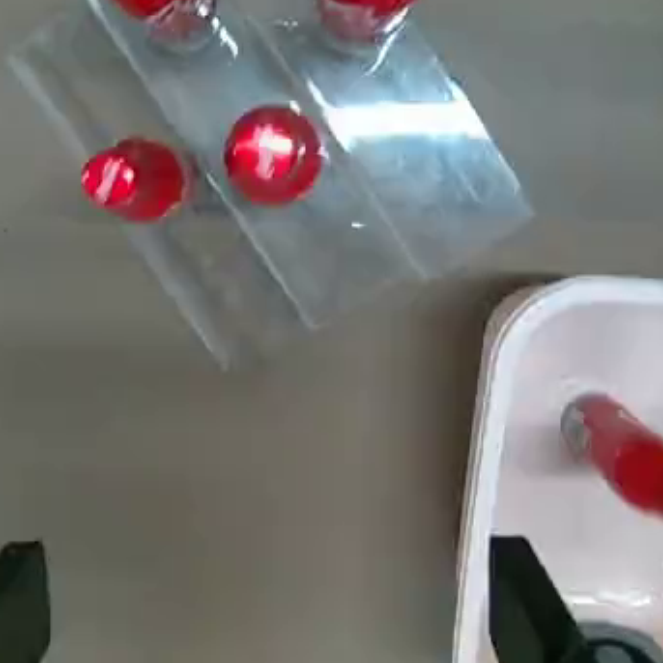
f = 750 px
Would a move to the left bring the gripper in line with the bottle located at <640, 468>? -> no
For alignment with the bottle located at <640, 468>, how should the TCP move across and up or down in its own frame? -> Shift 9 in right and 4 in down.
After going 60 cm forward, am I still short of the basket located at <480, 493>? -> no
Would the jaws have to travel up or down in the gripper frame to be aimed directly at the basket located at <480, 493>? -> Go down.
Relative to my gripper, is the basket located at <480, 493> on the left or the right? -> From what I can see, right.
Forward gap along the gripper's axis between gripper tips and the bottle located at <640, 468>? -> 13 in in the pointing direction.
